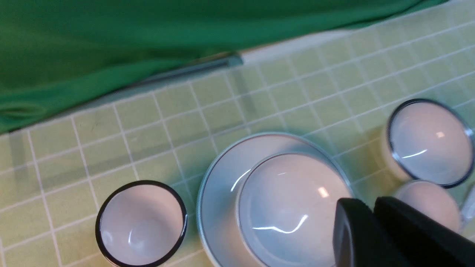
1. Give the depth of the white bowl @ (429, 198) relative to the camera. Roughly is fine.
15 inches
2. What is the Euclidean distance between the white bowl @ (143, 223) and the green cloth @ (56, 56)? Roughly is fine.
7 inches
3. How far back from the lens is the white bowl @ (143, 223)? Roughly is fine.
12 inches
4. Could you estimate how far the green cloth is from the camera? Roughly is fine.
13 inches
